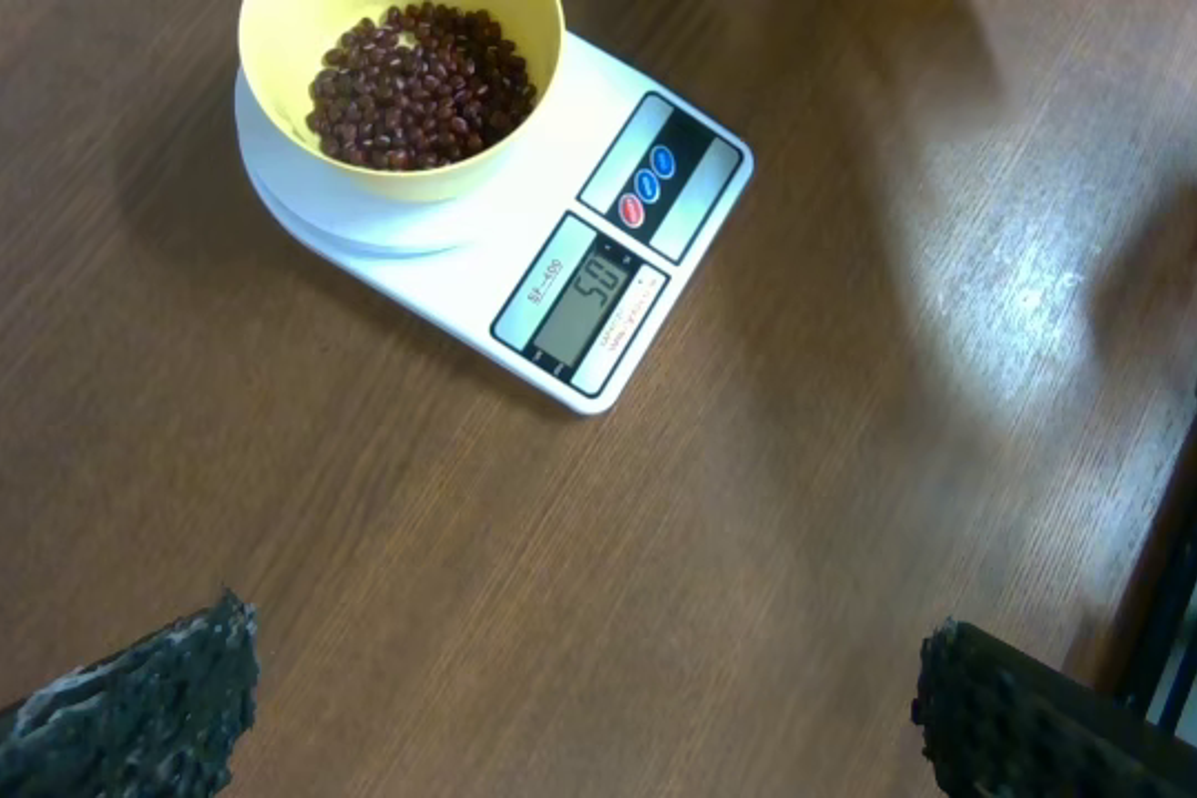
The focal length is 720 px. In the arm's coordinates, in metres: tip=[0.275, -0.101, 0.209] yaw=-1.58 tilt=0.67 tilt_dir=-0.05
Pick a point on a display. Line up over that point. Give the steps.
Display: pixel (601, 278)
Where the gripper would land: (578, 588)
Error right in the image ≈ 0.009 m
Error up in the image ≈ 0.134 m
Image right, in the arm's axes = (cos(yaw), sin(yaw)) = (cos(-1.58), sin(-1.58)) = (-0.009, -1.000)
Image up, in the arm's axes = (-sin(yaw), cos(yaw)) = (1.000, -0.009)
Move = error right × image right + error up × image up = 0.009 × (-0.009, -1.000) + 0.134 × (1.000, -0.009) = (0.134, -0.010) m
Goal = tip + move = (0.275, -0.101) + (0.134, -0.010) = (0.409, -0.111) m
Distance to move = √(0.134² + (-0.010)²) = 0.134 m
Lined up before moving (within 0.02 m)? 0.134 ≥ 0.02, so no
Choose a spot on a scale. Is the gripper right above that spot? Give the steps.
Scale: pixel (541, 264)
Where the gripper would land: (578, 588)
Error right in the image ≈ -0.018 m
Error up in the image ≈ 0.139 m
Image right, in the arm's axes = (cos(yaw), sin(yaw)) = (cos(-1.58), sin(-1.58)) = (-0.009, -1.000)
Image up, in the arm's axes = (-sin(yaw), cos(yaw)) = (1.000, -0.009)
Move = error right × image right + error up × image up = -0.018 × (-0.009, -1.000) + 0.139 × (1.000, -0.009) = (0.139, 0.017) m
Goal = tip + move = (0.275, -0.101) + (0.139, 0.017) = (0.414, -0.084) m
Distance to move = √(0.139² + 0.017²) = 0.140 m
Lined up (within 0.02 m)? 0.140 ≥ 0.02, so no
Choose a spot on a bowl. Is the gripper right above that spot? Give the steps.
Bowl: pixel (295, 47)
Where the gripper would land: (578, 588)
Error right in the image ≈ -0.117 m
Error up in the image ≈ 0.212 m
Image right, in the arm's axes = (cos(yaw), sin(yaw)) = (cos(-1.58), sin(-1.58)) = (-0.009, -1.000)
Image up, in the arm's axes = (-sin(yaw), cos(yaw)) = (1.000, -0.009)
Move = error right × image right + error up × image up = -0.117 × (-0.009, -1.000) + 0.212 × (1.000, -0.009) = (0.213, 0.115) m
Goal = tip + move = (0.275, -0.101) + (0.213, 0.115) = (0.488, 0.014) m
Distance to move = √(0.213² + 0.115²) = 0.242 m
Lined up (within 0.02 m)? 0.242 ≥ 0.02, so no
